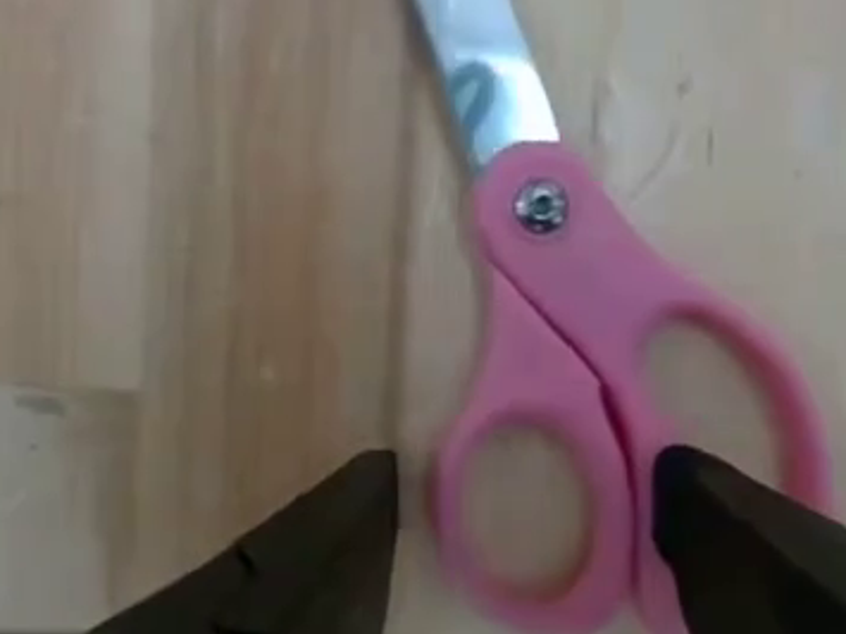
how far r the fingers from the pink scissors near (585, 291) 3.0 centimetres
